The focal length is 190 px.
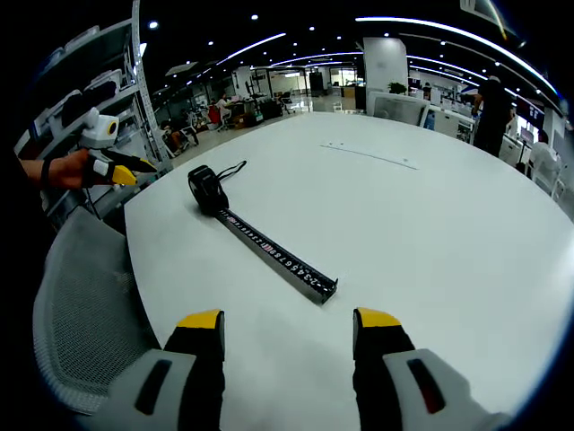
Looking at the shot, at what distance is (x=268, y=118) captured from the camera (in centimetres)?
440.4

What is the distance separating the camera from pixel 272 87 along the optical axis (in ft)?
16.052

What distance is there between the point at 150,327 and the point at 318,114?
119.3 cm

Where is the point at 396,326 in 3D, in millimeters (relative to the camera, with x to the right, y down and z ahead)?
(54, 53, 74)

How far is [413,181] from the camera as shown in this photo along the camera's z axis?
1.126 feet

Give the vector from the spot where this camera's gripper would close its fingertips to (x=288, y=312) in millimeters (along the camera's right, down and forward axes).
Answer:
(-6, 36, 62)

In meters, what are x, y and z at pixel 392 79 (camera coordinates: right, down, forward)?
(2.680, -3.736, 3.377)

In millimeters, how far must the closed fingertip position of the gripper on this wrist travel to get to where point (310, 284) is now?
71

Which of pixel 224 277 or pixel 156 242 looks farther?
pixel 156 242

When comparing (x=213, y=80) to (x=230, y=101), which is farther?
(x=213, y=80)

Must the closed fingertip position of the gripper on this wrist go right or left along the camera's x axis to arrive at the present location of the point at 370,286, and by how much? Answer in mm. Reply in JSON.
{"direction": "right", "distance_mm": 88}

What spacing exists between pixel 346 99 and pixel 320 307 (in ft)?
20.395

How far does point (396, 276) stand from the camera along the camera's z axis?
0.647 feet

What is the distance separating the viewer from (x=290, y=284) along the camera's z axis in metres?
0.215

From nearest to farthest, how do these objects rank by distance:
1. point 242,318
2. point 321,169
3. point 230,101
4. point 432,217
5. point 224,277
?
point 242,318, point 224,277, point 432,217, point 321,169, point 230,101

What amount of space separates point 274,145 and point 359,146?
0.274 m

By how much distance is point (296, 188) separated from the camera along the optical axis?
373mm

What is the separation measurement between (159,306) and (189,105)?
6.597 meters

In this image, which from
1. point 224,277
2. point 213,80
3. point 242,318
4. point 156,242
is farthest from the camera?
point 213,80

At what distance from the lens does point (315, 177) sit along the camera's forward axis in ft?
1.299

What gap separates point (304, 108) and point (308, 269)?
5.304m

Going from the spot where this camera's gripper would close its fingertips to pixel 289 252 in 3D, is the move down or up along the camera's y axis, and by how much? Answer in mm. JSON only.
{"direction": "up", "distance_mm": 24}

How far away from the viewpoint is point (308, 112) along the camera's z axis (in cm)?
107.6

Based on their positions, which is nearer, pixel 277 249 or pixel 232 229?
pixel 277 249

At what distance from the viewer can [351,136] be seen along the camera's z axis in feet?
1.948

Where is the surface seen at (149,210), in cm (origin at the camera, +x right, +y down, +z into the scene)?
(-38.2, -3.1, 41.1)

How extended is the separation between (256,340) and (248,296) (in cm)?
5.6
